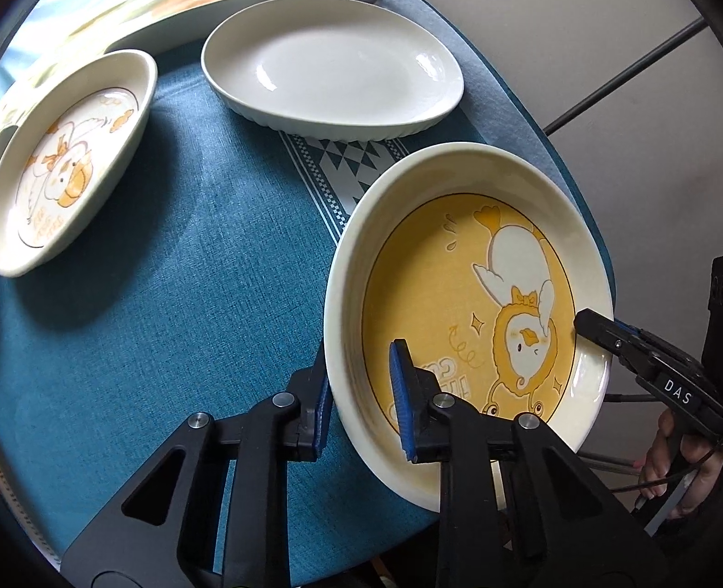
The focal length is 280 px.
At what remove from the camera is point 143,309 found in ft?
0.32

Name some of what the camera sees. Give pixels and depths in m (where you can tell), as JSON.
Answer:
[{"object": "plain white oval dish", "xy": [331, 72], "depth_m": 0.141}, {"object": "blue tablecloth", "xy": [179, 316], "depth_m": 0.101}, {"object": "round cream plate", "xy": [456, 288], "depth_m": 0.126}, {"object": "smaller oval dish", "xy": [64, 169]}]

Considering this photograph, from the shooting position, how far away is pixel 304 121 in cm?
10.3

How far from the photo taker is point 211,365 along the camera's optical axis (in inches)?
4.01

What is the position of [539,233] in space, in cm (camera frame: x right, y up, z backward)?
(10.3, 3.4, -13.8)

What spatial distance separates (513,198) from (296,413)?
0.14 metres

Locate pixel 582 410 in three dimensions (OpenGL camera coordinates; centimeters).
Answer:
(12.2, -6.8, -11.3)

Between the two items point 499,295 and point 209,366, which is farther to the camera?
point 499,295

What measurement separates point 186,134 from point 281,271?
9.7 centimetres

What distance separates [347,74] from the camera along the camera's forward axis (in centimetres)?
14.4

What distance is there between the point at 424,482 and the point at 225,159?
0.536ft

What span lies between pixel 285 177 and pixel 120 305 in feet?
0.33

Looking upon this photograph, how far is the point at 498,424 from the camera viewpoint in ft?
0.23

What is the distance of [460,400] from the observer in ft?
0.25

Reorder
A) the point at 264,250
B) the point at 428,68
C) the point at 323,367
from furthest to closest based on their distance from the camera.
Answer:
the point at 428,68
the point at 264,250
the point at 323,367

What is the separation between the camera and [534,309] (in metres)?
0.13

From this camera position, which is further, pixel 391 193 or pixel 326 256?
pixel 326 256

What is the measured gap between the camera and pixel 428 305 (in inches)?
4.82
